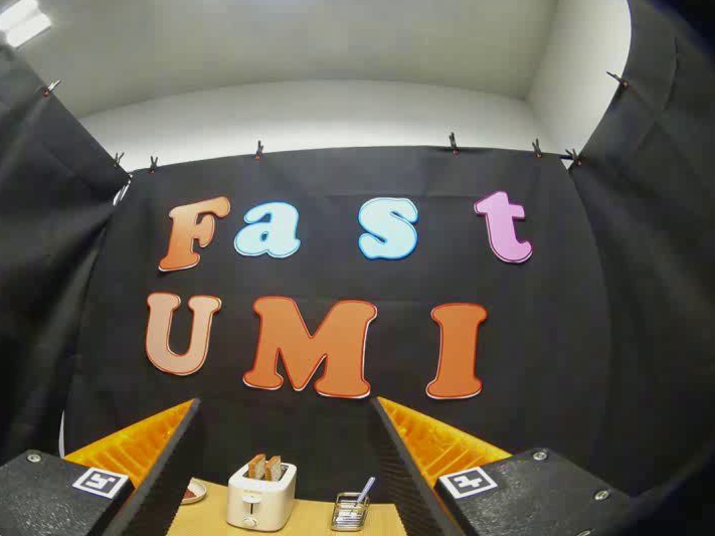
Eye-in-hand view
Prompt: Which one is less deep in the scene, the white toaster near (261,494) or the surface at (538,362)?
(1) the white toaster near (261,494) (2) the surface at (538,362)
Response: 1

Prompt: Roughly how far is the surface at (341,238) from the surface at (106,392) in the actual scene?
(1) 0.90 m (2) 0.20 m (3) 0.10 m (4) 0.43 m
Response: 1

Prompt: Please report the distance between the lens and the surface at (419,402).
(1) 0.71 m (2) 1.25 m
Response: 1

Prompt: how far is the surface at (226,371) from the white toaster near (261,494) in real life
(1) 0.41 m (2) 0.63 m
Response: 1

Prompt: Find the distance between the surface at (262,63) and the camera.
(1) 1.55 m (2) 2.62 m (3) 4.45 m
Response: 1

